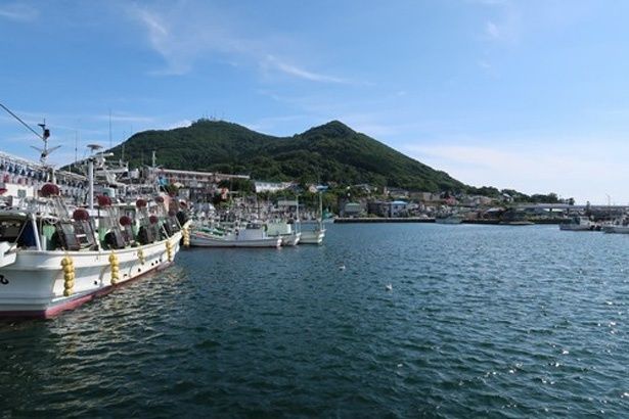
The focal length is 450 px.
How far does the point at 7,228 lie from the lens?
21.2 metres

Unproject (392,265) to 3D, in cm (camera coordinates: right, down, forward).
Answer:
(750, 538, 4312)

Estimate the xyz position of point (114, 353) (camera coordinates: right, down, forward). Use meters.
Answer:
(-7.05, 5.06, 15.72)

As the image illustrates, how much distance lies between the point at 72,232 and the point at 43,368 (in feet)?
33.3

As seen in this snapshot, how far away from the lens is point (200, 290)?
28.6 metres

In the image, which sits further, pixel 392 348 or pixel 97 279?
pixel 97 279

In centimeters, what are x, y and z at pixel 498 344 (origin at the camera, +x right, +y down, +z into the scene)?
(709, 522, 1722)

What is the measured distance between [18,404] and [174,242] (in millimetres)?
30043

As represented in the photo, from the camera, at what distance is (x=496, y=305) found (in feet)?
80.5

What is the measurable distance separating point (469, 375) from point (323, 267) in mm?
28448

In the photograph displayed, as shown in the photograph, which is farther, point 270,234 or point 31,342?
point 270,234

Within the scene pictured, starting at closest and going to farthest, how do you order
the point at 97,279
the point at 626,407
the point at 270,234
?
1. the point at 626,407
2. the point at 97,279
3. the point at 270,234

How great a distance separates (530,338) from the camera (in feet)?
59.4

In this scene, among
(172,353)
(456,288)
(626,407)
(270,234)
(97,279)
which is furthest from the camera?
(270,234)

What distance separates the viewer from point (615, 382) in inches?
534

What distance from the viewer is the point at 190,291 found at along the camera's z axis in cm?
2805

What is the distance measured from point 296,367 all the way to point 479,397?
18.4 feet

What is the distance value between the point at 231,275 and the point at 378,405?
82.9ft

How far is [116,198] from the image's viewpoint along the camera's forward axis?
36000 mm

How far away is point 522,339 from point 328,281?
662 inches

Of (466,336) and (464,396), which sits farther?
(466,336)

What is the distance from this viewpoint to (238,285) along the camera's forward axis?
3075cm

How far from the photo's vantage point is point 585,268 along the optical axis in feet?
135
